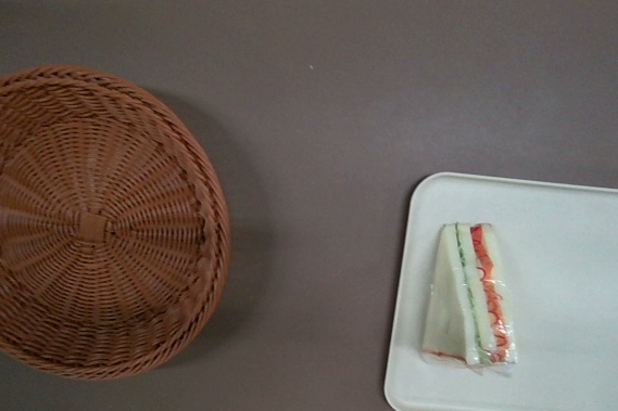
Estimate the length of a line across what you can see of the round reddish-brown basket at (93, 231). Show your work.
Actual span ≈ 29.0 cm
Edges: (93, 71), (93, 379)
Span in pixels = 379 − 71 = 308 px
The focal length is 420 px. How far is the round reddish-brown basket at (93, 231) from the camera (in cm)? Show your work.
Distance = focal length × actual span ÷ span in pixels = 420 × 29.0 ÷ 308 = 39.5 cm
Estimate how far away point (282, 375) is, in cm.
46.8
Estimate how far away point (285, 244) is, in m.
0.441
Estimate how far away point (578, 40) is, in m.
0.398
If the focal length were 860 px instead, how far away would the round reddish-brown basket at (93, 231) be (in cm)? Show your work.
Distance = focal length × actual span ÷ span in pixels = 860 × 29.0 ÷ 308 = 81.0 cm
